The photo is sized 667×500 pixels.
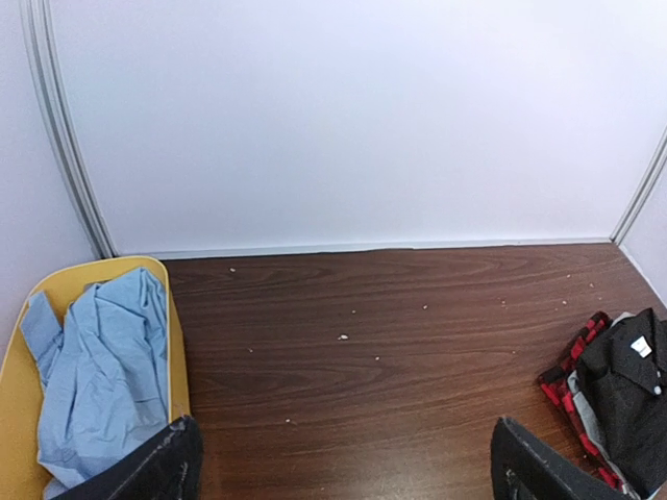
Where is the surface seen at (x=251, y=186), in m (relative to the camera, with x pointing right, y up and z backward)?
(-0.141, 0.114, -0.524)

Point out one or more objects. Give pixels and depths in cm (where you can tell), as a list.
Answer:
- basket (21,386)
- crumpled light blue shirt (99,365): 34.2 cm

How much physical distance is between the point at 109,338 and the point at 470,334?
1.624 ft

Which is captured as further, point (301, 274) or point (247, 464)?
point (301, 274)

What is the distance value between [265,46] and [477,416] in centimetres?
54.7

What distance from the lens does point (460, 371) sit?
0.443 metres

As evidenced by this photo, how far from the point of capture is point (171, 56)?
372mm

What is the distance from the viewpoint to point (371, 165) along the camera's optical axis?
1.748ft

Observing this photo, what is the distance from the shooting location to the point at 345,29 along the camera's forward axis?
0.390 metres

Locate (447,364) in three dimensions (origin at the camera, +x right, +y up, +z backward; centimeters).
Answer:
(14.3, -14.1, -45.0)

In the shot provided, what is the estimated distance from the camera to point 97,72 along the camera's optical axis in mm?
355

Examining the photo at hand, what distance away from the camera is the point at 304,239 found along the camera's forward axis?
1.988 feet

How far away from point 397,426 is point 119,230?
1.779ft

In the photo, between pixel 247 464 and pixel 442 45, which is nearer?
pixel 247 464

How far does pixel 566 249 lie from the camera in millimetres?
670

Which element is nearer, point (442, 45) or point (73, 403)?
point (73, 403)

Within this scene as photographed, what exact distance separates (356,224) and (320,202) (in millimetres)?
79

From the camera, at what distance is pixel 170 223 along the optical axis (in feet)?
1.772
